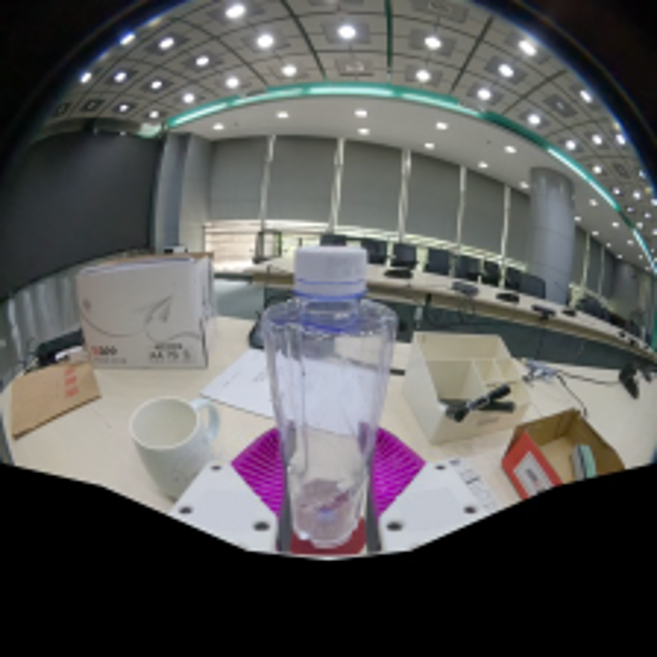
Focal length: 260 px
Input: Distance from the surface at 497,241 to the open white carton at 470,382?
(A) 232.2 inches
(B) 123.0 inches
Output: (A)
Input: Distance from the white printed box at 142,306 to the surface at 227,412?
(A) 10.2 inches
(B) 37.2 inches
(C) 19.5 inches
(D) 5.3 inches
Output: (A)
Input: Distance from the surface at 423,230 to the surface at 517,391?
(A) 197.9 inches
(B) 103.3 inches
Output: (A)
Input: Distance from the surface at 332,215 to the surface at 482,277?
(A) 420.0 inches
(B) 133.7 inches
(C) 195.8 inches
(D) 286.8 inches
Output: (B)
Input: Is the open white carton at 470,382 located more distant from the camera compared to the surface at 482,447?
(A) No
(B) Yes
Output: (B)
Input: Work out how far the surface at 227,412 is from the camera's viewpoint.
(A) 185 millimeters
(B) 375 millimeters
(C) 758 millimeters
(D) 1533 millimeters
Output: (B)
